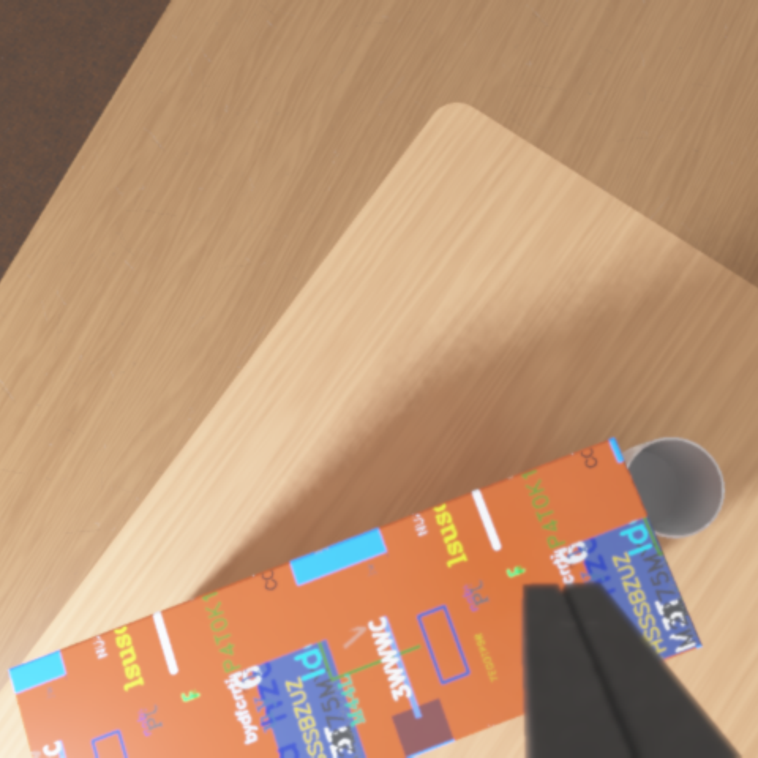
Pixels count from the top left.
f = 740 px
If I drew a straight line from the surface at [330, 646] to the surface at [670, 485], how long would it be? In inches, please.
9.2
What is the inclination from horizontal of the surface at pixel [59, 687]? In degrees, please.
0
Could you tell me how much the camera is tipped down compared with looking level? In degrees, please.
79
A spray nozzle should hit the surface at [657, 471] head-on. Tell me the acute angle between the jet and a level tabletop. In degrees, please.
90
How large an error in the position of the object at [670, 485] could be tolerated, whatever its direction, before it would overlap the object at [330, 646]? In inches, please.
0.5
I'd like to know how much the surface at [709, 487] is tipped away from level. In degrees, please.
90
